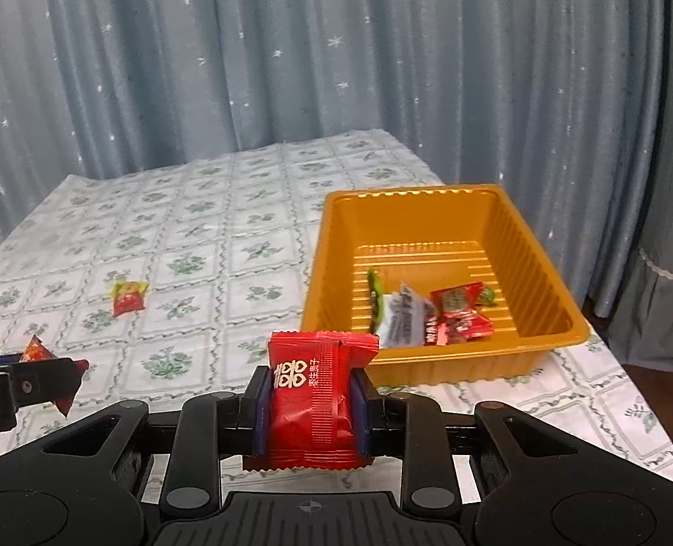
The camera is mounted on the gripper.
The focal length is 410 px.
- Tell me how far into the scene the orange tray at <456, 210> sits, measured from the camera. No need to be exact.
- I'd say 48 centimeters.
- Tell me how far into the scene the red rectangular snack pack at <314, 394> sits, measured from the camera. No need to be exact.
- I'd say 13 centimeters.
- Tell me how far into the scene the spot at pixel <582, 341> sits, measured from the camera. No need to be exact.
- I'd say 26 centimeters.
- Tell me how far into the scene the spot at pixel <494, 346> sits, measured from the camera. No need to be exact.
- I'd say 27 centimeters.
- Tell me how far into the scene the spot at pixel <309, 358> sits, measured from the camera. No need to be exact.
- I'd say 14 centimeters.
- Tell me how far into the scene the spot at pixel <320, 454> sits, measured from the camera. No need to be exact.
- I'd say 12 centimeters.
